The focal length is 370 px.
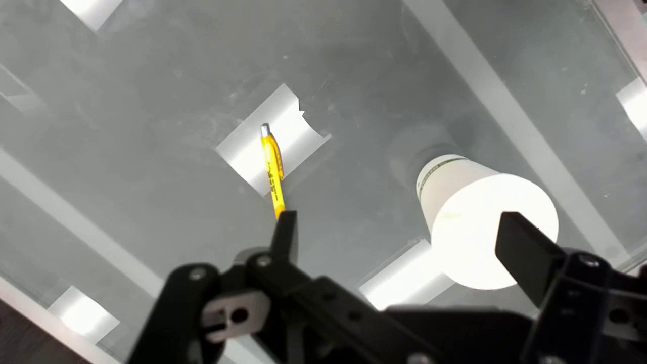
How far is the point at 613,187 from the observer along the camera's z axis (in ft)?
1.215

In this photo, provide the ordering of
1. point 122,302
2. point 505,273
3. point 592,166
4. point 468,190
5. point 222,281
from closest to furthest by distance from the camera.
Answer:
point 222,281, point 468,190, point 505,273, point 592,166, point 122,302

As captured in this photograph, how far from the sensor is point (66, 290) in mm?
412

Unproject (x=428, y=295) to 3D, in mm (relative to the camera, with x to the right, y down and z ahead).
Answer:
(115, 126, 417)

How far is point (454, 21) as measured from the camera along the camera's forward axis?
31.9 centimetres

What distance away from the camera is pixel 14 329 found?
5.903 feet

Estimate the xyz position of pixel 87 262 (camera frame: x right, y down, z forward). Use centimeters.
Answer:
(-25.7, 8.5, 40.0)

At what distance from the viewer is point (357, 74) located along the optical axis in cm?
33.4

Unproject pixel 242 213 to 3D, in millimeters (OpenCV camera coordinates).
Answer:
(-86, 31, 380)

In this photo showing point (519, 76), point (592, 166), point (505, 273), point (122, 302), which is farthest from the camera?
point (122, 302)

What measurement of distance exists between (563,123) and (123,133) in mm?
415

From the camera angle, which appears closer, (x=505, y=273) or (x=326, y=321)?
(x=326, y=321)

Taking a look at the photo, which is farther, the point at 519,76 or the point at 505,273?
the point at 519,76

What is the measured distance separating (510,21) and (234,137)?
0.265 m

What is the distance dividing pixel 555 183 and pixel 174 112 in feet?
1.232

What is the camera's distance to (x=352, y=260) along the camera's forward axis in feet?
1.313

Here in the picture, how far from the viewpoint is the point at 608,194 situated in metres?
0.373

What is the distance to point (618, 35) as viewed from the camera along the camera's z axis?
1.044 feet

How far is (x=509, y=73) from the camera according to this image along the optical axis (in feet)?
1.093

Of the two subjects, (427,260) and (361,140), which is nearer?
(361,140)

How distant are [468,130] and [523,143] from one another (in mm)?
56

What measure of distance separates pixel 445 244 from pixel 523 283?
0.430 feet

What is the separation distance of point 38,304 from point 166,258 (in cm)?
16.3
